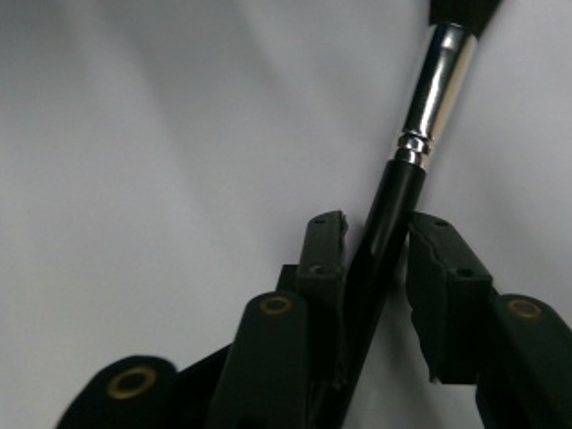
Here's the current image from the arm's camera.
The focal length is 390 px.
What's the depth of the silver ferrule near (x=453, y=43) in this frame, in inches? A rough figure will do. ~4 inches
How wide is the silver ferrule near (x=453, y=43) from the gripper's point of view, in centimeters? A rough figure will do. ~1 centimeter
